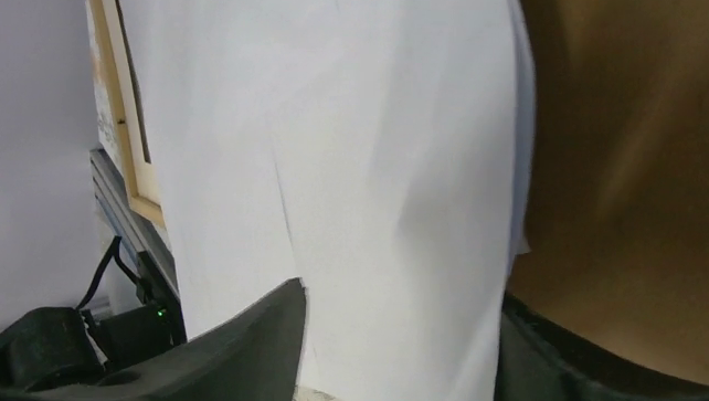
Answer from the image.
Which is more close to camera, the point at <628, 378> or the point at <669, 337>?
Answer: point at <628, 378>
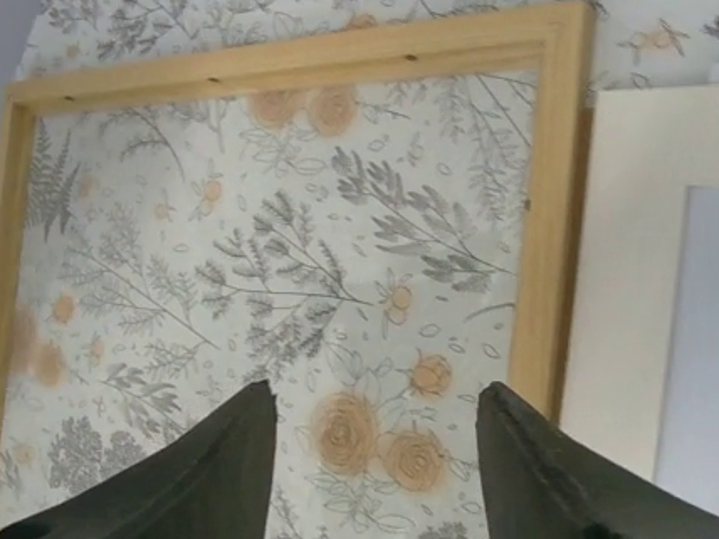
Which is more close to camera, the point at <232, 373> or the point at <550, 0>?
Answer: point at <550, 0>
